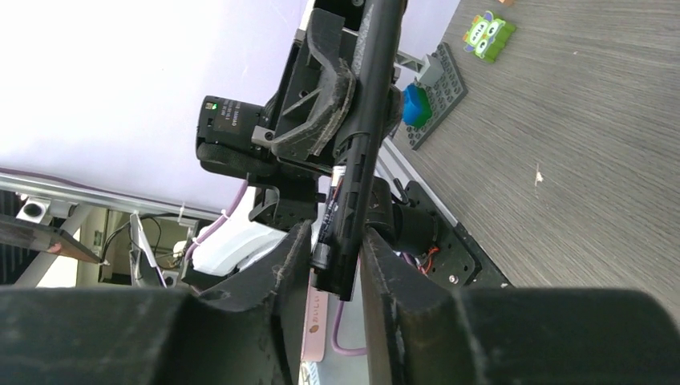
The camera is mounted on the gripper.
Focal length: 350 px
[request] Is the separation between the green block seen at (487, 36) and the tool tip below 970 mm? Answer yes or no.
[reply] Yes
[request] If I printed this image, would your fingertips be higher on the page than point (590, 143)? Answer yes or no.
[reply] No
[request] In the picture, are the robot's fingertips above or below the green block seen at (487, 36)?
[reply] Below
